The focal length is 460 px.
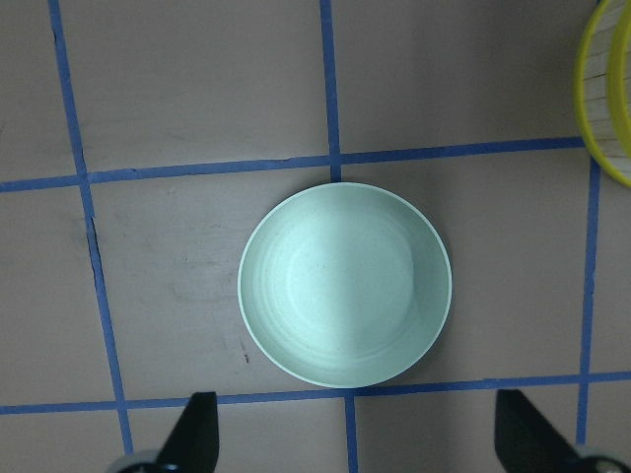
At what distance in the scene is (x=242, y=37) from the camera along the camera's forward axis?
1.340ft

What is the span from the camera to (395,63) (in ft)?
1.344

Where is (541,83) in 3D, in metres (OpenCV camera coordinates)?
(0.200, -0.138, 0.410)

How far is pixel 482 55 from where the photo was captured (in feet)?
1.335

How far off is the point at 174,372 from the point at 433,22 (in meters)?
0.422

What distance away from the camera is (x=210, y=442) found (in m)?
0.138

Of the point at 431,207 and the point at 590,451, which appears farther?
the point at 590,451

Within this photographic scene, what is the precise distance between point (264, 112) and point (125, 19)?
14.8 centimetres

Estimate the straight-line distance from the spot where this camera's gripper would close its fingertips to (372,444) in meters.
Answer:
0.367

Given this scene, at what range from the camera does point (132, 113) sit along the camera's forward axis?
423mm

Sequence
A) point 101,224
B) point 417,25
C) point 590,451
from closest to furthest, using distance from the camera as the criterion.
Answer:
point 417,25 → point 101,224 → point 590,451

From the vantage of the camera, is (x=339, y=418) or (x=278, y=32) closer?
(x=278, y=32)

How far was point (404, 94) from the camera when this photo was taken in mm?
415

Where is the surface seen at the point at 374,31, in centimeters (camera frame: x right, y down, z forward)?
(4.8, -18.2, 40.5)

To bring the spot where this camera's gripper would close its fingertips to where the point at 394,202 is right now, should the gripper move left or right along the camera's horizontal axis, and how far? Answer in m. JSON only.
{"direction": "right", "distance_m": 0.056}

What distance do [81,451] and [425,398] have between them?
1.232 ft

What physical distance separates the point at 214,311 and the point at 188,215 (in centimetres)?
10.0

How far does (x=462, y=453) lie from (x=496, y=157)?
0.312 m

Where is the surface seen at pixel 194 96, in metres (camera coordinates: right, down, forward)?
(-0.115, -0.128, 0.419)

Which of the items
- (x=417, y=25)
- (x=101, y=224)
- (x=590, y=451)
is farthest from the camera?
(x=590, y=451)

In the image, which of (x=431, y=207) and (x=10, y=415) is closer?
(x=431, y=207)

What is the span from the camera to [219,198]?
437 millimetres

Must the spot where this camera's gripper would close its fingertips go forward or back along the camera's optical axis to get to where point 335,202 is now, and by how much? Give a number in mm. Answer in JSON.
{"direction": "forward", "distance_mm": 267}

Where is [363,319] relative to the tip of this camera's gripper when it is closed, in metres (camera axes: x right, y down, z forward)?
(0.032, 0.026, 0.295)

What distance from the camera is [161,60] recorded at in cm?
41.3

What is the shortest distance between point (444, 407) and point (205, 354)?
0.254 m

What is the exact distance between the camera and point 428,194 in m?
0.432
